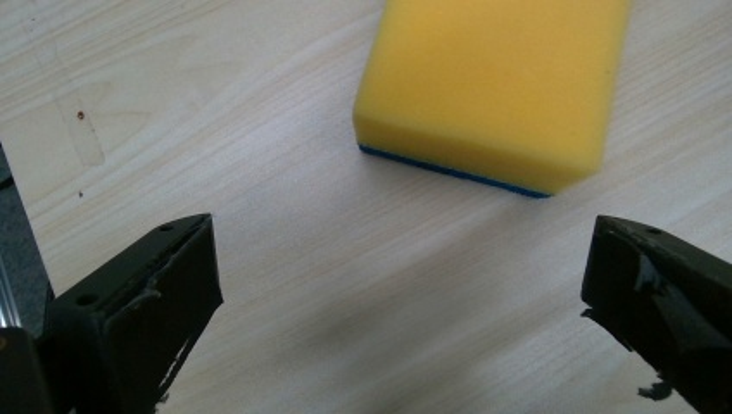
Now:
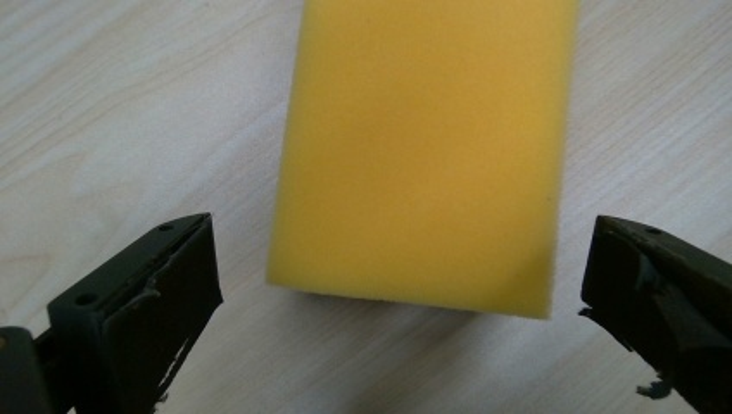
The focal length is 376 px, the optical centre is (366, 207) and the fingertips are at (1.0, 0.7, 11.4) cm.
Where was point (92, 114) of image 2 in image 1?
[209, 6]
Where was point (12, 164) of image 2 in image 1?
[138, 37]
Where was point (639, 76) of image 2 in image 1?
[693, 27]
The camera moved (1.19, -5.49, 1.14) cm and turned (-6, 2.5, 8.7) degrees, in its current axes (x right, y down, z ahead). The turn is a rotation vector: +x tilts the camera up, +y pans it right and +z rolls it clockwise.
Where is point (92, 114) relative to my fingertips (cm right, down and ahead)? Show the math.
In image 1: (209, 6)
Lens distortion: small
With the camera's turn undone = (209, 6) rotated by (6, -2.5, -8.7) degrees = (144, -22)
Disparity in y = -22 − 114 = -136 px
Pixels from centre = -22 − 207 = -229 px
Depth = (focal length × move down − pixels from centre × move ahead) / disparity = (376 × (-5.49) − (-229) × 1.14) / (-136) = (-2064.24 − (-261.06)) / (-136) = -1803.18 / (-136) = 13.3 cm
Right of the camera = (x − centre x) × depth / focal length = (92 − 366) × 13.3 / 376 = -9.7 cm
Down from the camera = (y − centre y) × depth / focal length = (114 − 207) × 13.3 / 376 = -3.3 cm
Offset = (right, down, depth) − fingertips = (-9.7, -3.3, 13.3) − (1.0, 0.7, 11.4) = (-10.7, -4.0, 1.9) cm
Between the fingers? no
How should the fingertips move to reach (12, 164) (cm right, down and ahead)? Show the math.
In image 1: (138, 37)
Lens distortion: small
With the camera's turn undone = (138, 37) rotated by (6, -2.5, -8.7) degrees = (74, 23)
Disparity in y = 23 − 164 = -141 px
Pixels from centre = 23 − 207 = -184 px
Depth = (focal length × move down − pixels from centre × move ahead) / disparity = (376 × (-5.49) − (-184) × 1.14) / (-141) = (-2064.24 − (-209.76)) / (-141) = -1854.48 / (-141) = 13.2 cm
Right of the camera = (x − centre x) × depth / focal length = (12 − 366) × 13.2 / 376 = -12.4 cm
Down from the camera = (y − centre y) × depth / focal length = (164 − 207) × 13.2 / 376 = -1.5 cm
Offset = (right, down, depth) − fingertips = (-12.4, -1.5, 13.2) − (1.0, 0.7, 11.4) = (-13.4, -2.2, 1.8) cm
Between the fingers? no
